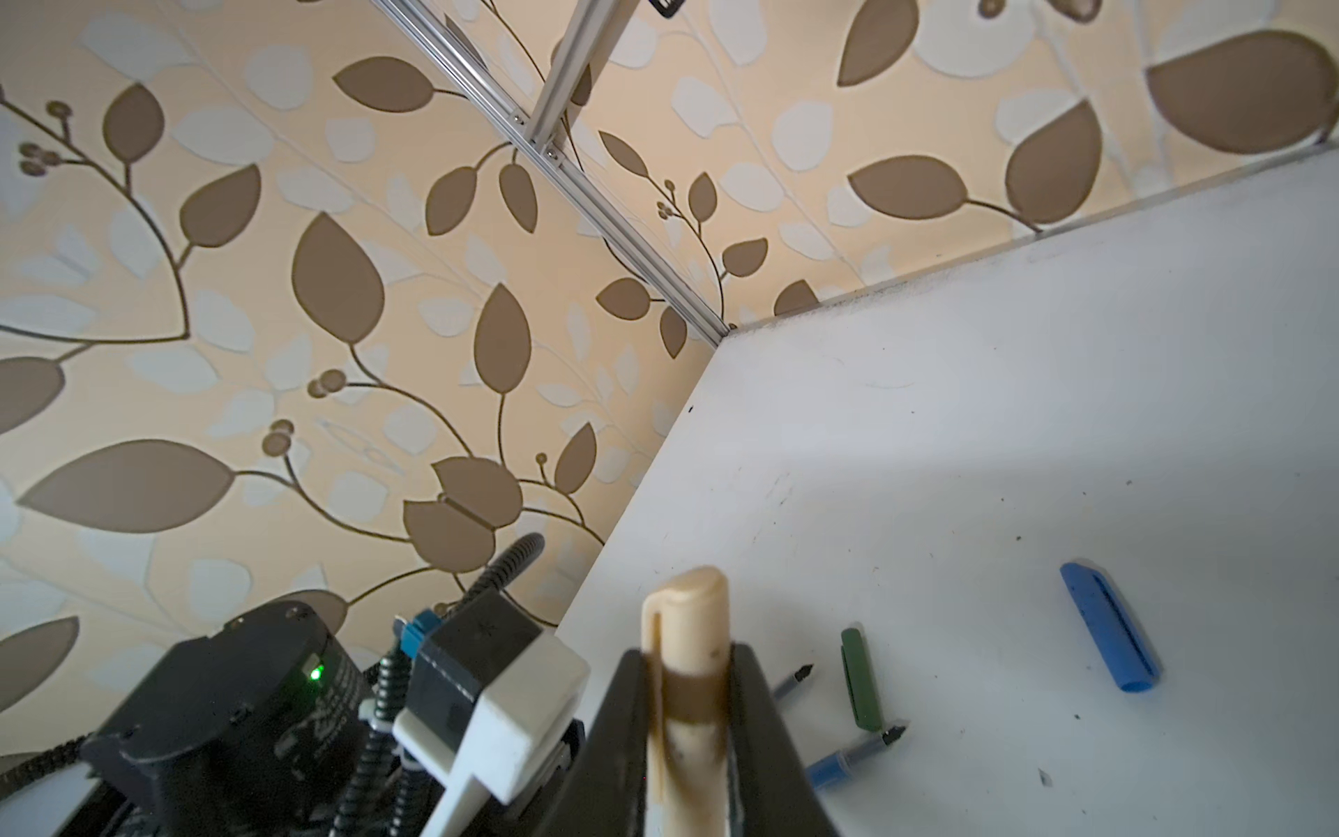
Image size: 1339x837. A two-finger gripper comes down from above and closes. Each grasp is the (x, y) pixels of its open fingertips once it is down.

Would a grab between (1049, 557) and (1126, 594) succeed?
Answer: No

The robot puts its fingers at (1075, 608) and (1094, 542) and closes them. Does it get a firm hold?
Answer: No

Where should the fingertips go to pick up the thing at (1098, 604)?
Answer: [[1065, 633], [1159, 611]]

